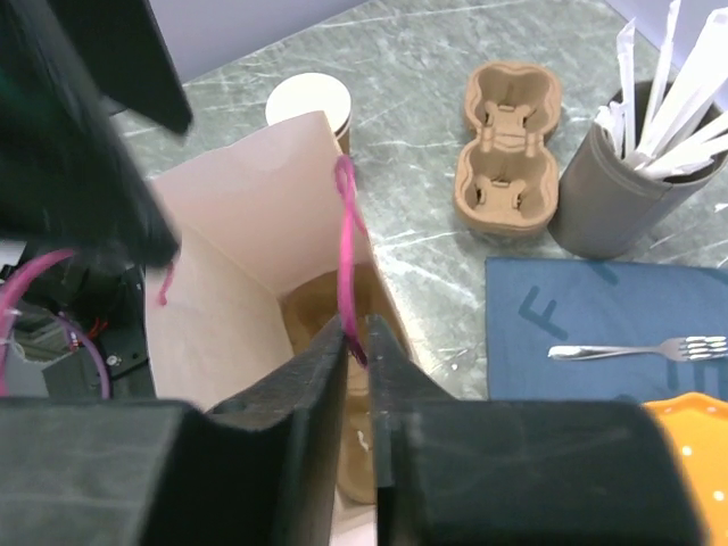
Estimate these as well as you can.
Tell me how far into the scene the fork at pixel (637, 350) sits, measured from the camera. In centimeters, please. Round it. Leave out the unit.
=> 45
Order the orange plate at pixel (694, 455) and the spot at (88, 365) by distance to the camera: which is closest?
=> orange plate at pixel (694, 455)
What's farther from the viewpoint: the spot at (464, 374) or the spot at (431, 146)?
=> spot at (431, 146)
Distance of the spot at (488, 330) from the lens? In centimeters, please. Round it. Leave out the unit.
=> 47
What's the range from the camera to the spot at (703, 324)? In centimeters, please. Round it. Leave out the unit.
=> 45
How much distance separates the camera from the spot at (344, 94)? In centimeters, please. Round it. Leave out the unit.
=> 47
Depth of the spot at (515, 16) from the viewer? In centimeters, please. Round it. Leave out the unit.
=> 63
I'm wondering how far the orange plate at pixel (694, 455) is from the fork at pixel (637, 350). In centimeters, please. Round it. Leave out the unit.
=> 48
